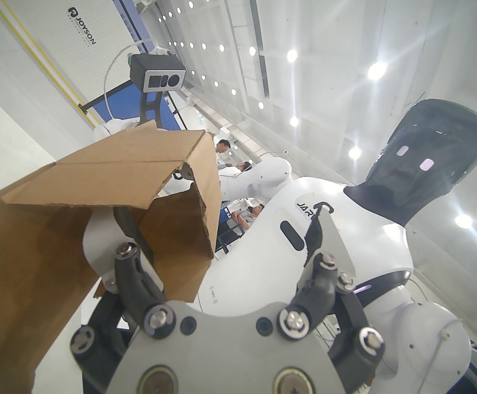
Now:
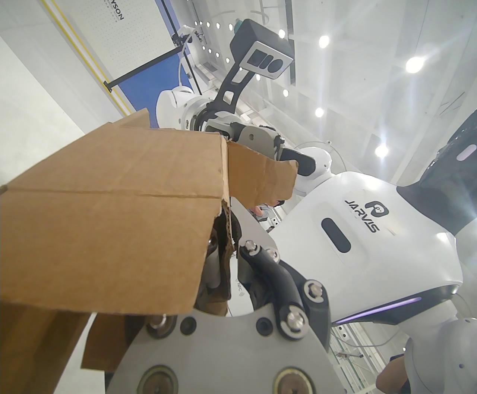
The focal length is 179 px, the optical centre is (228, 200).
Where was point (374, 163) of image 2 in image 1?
[349, 165]
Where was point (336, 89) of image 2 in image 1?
[307, 99]
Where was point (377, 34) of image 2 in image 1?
[339, 45]
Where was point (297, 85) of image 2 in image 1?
[271, 97]
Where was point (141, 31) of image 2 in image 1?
[114, 54]
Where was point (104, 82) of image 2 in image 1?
[79, 104]
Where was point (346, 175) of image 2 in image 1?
[303, 180]
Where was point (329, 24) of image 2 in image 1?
[295, 38]
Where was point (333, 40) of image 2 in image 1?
[300, 54]
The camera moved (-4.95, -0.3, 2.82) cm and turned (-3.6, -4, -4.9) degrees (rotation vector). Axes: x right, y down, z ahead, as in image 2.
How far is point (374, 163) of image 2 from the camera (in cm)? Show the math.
Same point in image 1: (349, 165)
Lens distortion: too large to triangulate
Depth by eye ≈ 404.8 cm
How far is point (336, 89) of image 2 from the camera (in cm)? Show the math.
Same point in image 1: (307, 99)
Lens distortion: too large to triangulate
Depth by eye ≈ 405.7 cm
